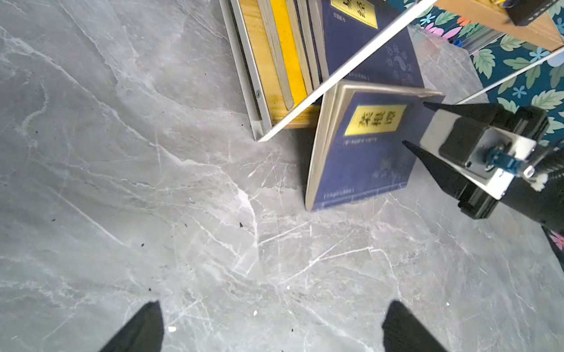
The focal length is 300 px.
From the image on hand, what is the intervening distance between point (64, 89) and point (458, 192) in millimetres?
349

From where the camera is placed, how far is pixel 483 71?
0.80 meters

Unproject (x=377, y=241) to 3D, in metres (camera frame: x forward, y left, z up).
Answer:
(0.375, -0.116, -0.074)

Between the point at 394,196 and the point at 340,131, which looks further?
the point at 394,196

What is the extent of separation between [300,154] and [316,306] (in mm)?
149

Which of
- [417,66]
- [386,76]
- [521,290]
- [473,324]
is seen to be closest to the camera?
[386,76]

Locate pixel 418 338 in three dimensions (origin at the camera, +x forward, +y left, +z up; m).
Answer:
(0.078, -0.034, -0.038)

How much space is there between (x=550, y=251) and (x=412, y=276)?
0.49 metres

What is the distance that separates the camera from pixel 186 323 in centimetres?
23.5

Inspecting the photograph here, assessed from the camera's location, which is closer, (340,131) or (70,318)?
(70,318)

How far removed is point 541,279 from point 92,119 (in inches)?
30.30

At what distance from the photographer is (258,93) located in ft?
0.98

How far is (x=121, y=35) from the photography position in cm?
26.6

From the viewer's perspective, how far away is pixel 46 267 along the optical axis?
7.75 inches

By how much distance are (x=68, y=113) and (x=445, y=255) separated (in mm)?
484

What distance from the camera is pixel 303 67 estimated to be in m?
0.31

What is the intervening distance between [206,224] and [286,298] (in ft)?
0.33

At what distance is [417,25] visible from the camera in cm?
68.9

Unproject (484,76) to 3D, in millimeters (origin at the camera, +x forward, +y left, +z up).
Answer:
(801, -550, 256)

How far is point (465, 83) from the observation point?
27.41 inches

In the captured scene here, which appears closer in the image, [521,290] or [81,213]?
[81,213]

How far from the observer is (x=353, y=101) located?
0.28m

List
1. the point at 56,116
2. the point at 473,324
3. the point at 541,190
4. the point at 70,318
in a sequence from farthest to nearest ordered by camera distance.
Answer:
1. the point at 473,324
2. the point at 541,190
3. the point at 56,116
4. the point at 70,318
